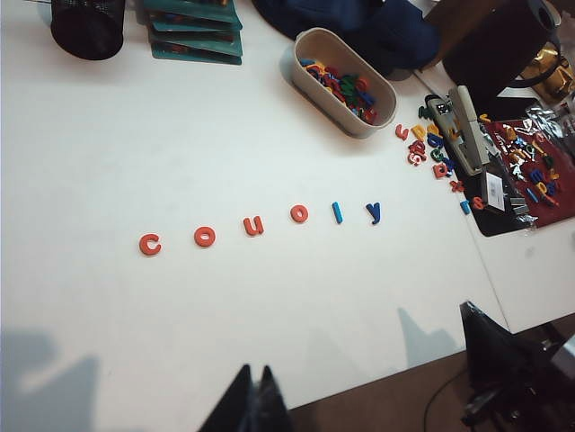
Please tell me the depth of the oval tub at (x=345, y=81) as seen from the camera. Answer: 0.670 m
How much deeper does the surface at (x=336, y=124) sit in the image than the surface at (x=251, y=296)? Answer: 0.166 m
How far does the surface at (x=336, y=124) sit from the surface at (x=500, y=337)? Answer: 0.387 m
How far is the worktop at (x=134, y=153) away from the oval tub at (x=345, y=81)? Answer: 0.358 m
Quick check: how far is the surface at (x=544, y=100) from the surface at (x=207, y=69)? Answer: 0.789 m
